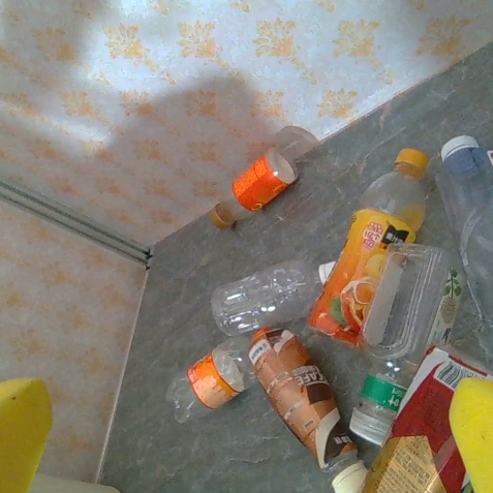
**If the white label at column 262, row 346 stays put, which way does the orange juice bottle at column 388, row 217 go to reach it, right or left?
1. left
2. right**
1.

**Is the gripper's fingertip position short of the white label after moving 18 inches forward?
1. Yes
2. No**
2.

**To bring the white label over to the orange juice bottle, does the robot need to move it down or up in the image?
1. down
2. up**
2.

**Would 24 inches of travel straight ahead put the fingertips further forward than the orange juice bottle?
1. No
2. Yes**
2.

